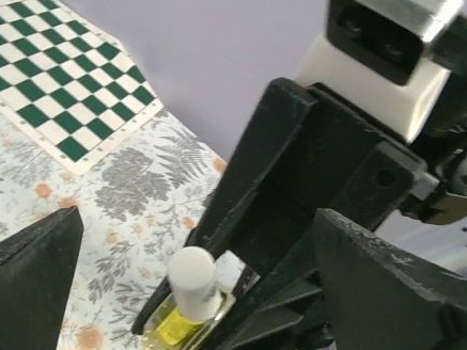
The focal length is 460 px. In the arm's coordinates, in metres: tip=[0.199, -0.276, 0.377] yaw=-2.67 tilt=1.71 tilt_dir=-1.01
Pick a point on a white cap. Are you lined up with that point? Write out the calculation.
White cap: pixel (193, 275)
Where the gripper would land, going straight down: below the image
Error right in the image ≈ 0.009 m
Error up in the image ≈ -0.011 m, ignoring height (the point only appears above the landing spot because of the viewpoint)
Image right, in the arm's axes = (cos(yaw), sin(yaw)) = (cos(-2.67), sin(-2.67)) = (-0.891, -0.454)
Image up, in the arm's axes = (-sin(yaw), cos(yaw)) = (0.454, -0.891)
Move = error right × image right + error up × image up = 0.009 × (-0.891, -0.454) + (-0.011) × (0.454, -0.891) = (-0.013, 0.006) m
New position = tip + move = (0.199, -0.276) + (-0.013, 0.006) = (0.186, -0.270) m
Length of the move = √((-0.013)² + 0.006²) = 0.014 m
Lined up (within 0.02 m)? 0.014 < 0.02, so yes
